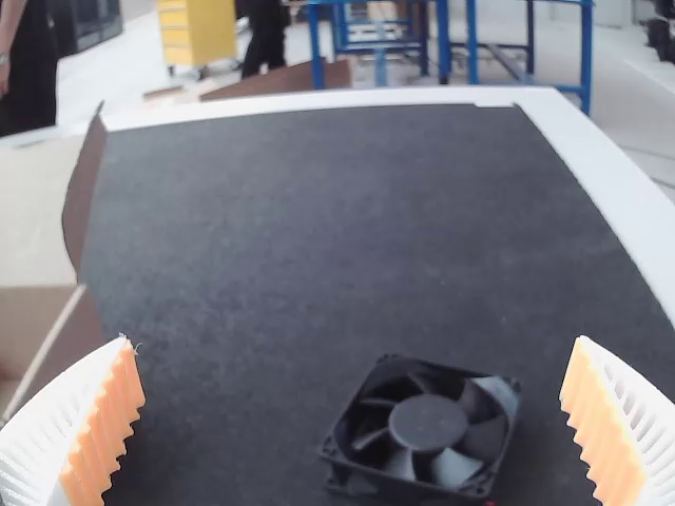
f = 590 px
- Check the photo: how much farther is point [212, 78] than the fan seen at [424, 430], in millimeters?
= 4692
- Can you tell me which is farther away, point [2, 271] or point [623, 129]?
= point [623, 129]
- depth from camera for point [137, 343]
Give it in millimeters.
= 434
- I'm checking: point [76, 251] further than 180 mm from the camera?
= yes
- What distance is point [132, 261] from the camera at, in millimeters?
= 548
